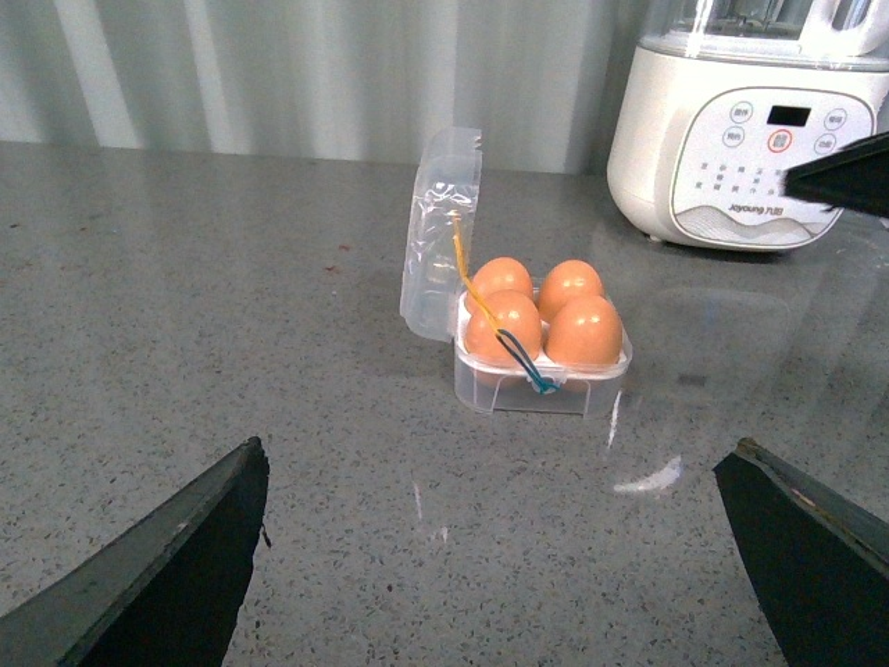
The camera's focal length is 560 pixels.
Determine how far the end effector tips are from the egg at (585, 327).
8.4 inches
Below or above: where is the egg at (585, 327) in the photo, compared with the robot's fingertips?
Above
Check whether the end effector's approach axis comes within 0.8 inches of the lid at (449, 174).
Yes
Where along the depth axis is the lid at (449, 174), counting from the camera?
10.3 inches
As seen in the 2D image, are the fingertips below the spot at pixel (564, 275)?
Yes
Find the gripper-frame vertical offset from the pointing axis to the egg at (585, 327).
Down 2.9 inches
